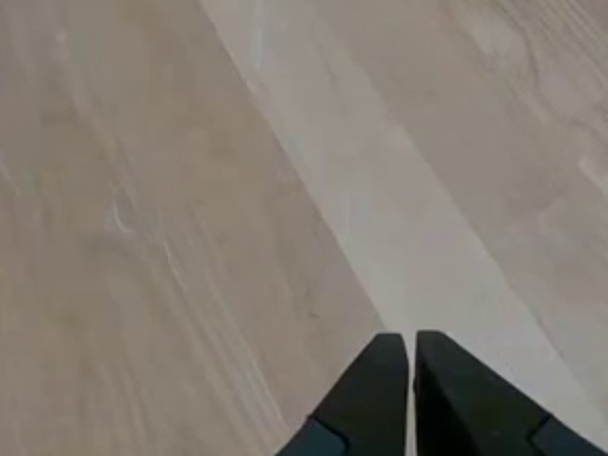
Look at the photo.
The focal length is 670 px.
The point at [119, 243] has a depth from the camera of 28.5 centimetres.
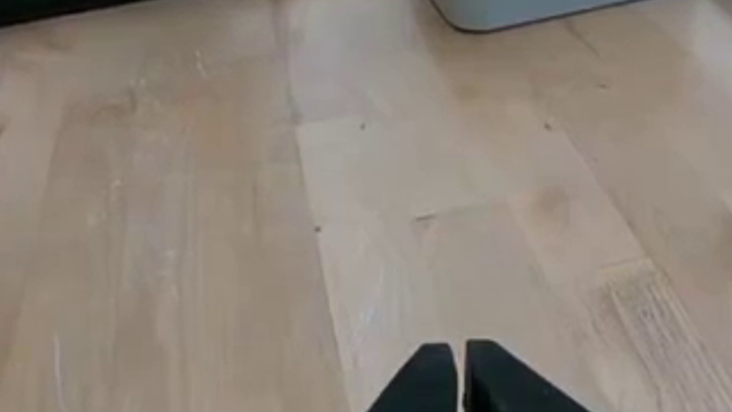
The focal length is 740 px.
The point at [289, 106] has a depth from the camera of 44.4 centimetres.
